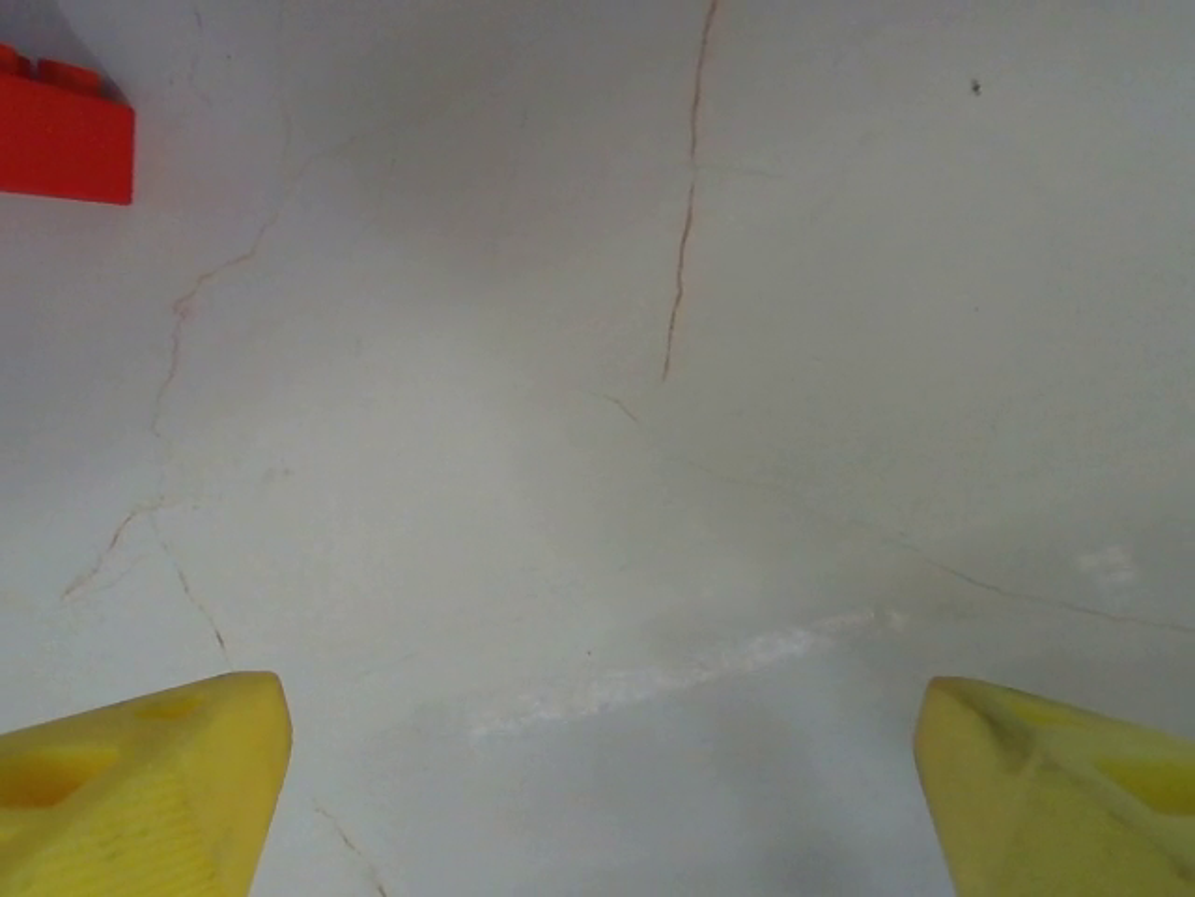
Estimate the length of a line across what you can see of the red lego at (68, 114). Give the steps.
Real size ≈ 2.5 cm
Edges: (68, 64), (68, 199)
Size in pixels = 199 − 64 = 135 px
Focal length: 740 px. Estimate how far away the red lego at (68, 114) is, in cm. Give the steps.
Depth = focal length × real size ÷ size in pixels = 740 × 2.5 ÷ 135 = 13.7 cm
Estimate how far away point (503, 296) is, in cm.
13.5
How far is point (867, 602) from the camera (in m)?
0.131
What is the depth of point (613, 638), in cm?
14.5
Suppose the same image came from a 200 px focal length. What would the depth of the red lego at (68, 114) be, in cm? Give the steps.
Depth = focal length × real size ÷ size in pixels = 200 × 2.5 ÷ 135 = 3.7 cm
